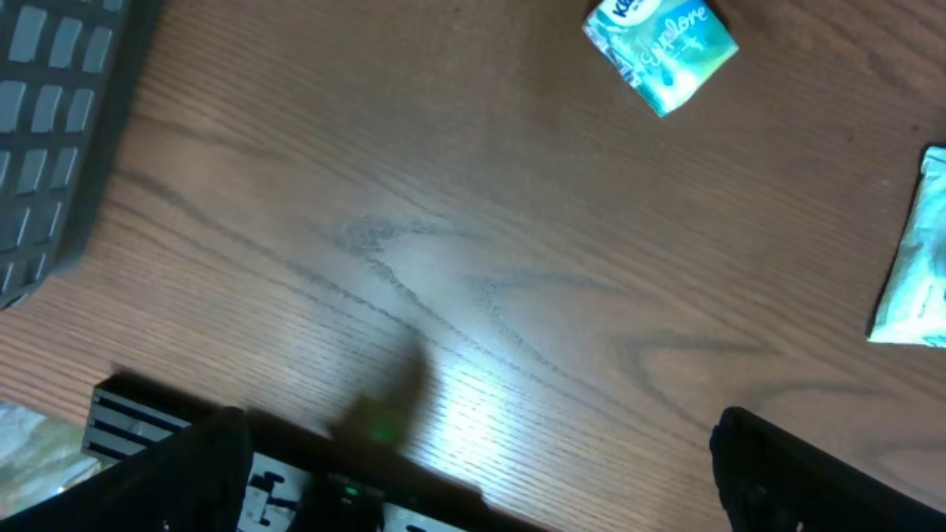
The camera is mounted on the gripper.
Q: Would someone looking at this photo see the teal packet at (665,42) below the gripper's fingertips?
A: No.
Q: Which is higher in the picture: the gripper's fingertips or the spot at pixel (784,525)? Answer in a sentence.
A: The gripper's fingertips are higher in the picture.
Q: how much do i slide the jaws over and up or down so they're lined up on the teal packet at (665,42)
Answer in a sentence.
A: The offset is 107 mm right and 68 mm up.
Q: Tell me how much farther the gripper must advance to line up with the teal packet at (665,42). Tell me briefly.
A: 226 mm or so.
